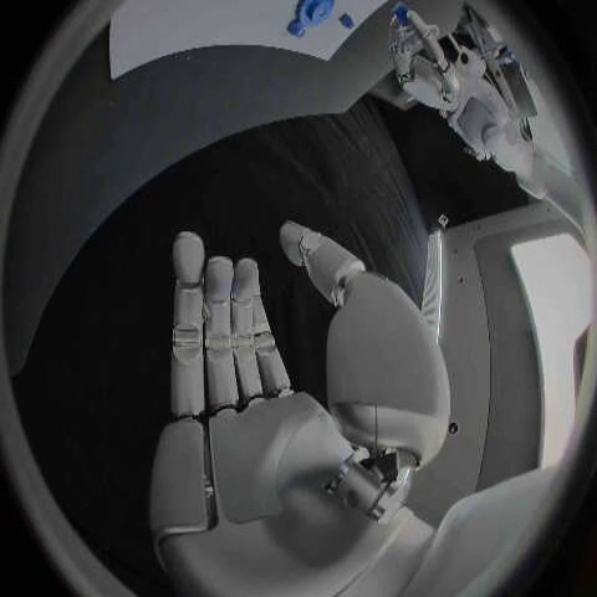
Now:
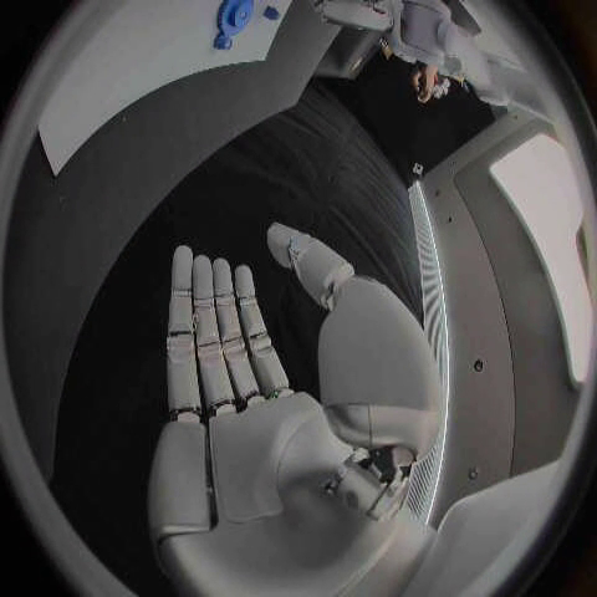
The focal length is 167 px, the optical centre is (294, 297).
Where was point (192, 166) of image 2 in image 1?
[235, 130]
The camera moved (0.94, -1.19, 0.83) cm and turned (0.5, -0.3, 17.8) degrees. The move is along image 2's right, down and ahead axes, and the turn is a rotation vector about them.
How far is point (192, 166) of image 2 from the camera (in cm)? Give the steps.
Match in image 1: (235, 130)
Lens distortion: too large to triangulate
Estimated depth ≈ 28.1 cm
